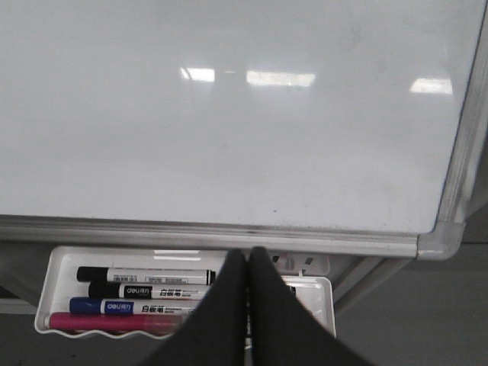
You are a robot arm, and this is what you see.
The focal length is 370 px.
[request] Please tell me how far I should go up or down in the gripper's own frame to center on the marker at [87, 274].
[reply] Down by 16.6 centimeters.
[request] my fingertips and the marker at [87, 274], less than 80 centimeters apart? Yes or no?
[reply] Yes.
